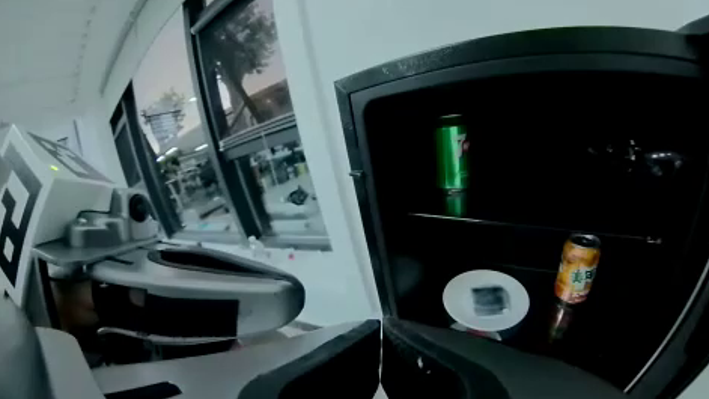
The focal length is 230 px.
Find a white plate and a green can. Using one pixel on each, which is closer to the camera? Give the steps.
White plate: pixel (458, 301), depth ≈ 36.5 cm
Green can: pixel (452, 133), depth ≈ 30.4 cm
Comparison: 30.4 < 36.5
Closer to the camera: green can
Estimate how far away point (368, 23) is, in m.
0.47
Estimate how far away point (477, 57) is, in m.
0.15
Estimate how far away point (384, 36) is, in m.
0.48
